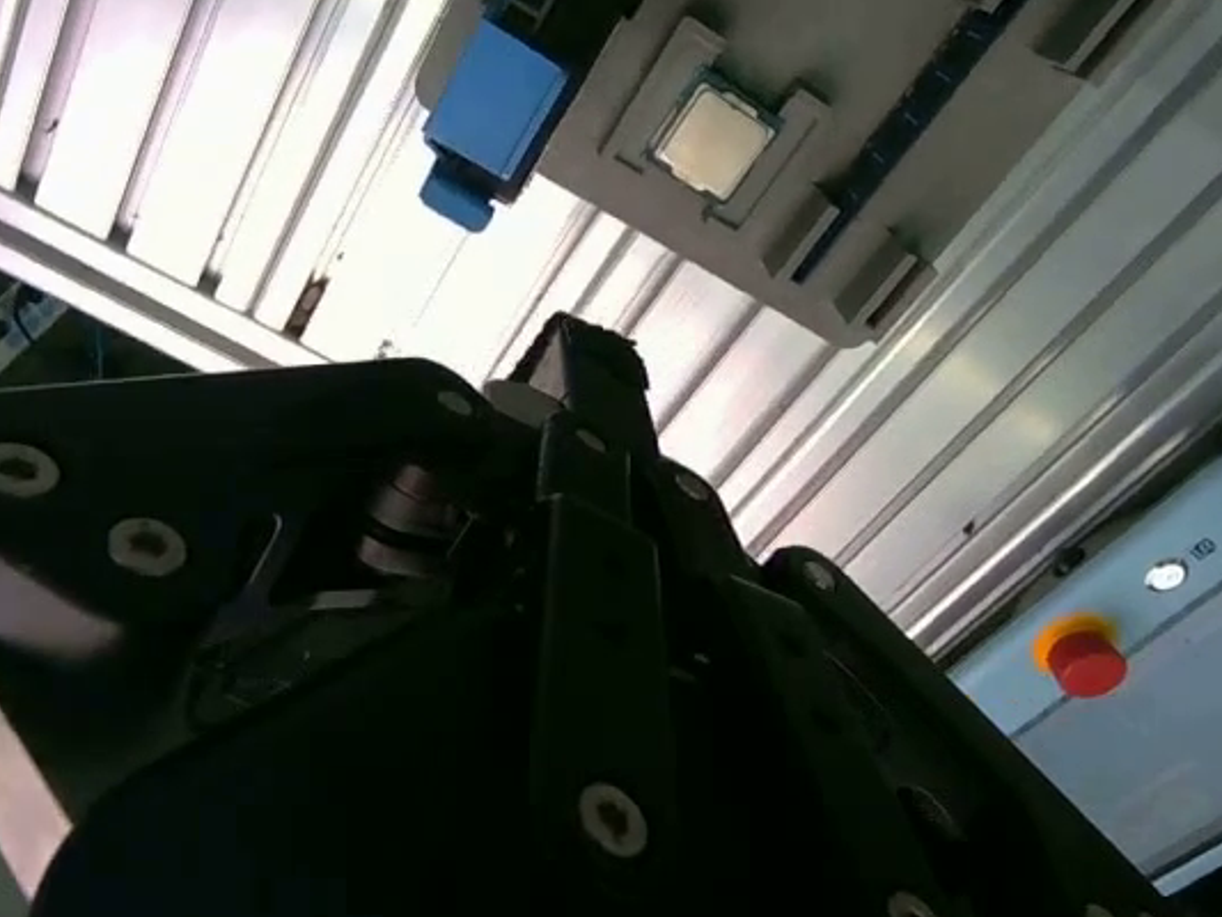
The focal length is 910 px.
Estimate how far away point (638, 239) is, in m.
0.368
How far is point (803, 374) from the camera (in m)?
0.396
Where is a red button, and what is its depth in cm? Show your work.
Position in the image: (1087, 665)
Opposite edges: (1059, 639), (1111, 690)
Apparent span = √((1111 − 1059)² + (690 − 639)²) = 73 px
Real span ≈ 3.1 cm
Distance from the camera = focal length × real span / apparent span = 910 × 3.1 / 73 = 38.6 cm
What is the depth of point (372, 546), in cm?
11.1
